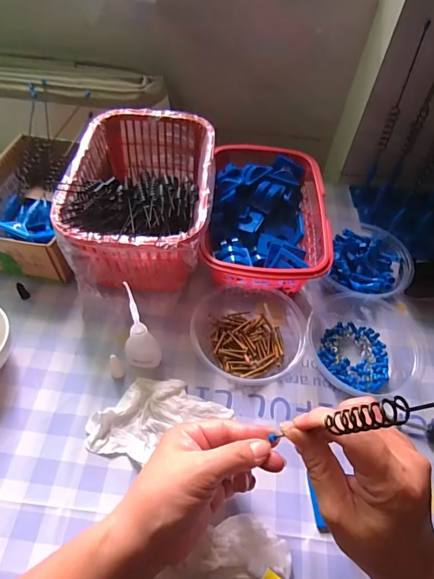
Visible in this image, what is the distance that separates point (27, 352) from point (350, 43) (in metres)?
0.587

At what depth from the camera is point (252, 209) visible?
0.495 metres

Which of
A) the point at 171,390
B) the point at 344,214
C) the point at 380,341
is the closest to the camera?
the point at 171,390

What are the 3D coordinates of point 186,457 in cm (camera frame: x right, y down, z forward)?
(-2.2, 11.8, 26.9)

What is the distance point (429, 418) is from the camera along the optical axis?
0.384 meters

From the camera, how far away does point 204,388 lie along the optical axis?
1.287 feet

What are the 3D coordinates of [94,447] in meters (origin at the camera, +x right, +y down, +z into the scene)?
(-0.112, 0.145, 0.352)

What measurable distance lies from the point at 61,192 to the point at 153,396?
226 mm

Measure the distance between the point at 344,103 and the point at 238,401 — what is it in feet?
1.596

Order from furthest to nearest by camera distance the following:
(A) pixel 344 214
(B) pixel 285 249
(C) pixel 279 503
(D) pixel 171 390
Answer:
(A) pixel 344 214, (B) pixel 285 249, (D) pixel 171 390, (C) pixel 279 503

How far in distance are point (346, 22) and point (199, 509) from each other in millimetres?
615

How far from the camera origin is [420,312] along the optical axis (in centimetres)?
45.7

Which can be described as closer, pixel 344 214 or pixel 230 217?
pixel 230 217

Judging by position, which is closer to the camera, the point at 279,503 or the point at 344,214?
the point at 279,503

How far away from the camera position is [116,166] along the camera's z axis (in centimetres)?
53.0

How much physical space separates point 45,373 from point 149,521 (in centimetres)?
20.9

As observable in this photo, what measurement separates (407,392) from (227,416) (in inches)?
7.47

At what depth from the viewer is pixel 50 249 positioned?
40.7cm

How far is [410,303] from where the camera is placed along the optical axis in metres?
0.465

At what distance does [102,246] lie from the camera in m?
0.366

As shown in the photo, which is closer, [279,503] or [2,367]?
[279,503]

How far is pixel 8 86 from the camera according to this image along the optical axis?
523mm

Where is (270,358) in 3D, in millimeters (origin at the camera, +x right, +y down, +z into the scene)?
(56, 73, 406)
